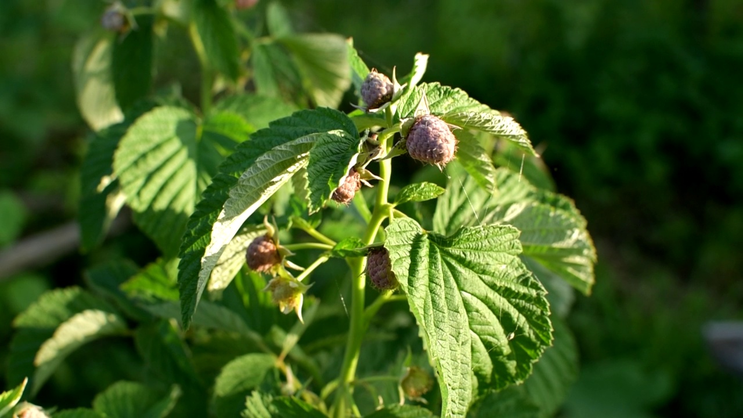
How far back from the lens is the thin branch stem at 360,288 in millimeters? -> 352 mm
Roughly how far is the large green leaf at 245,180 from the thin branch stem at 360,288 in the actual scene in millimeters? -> 61 mm
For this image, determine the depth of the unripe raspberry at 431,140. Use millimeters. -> 304 mm
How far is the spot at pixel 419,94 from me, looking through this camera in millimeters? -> 324 mm
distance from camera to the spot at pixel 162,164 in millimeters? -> 430 mm
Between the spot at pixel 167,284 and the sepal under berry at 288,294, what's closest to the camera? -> the sepal under berry at 288,294
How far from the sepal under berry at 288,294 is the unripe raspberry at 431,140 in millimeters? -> 65 mm
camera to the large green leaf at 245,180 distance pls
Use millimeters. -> 309 mm
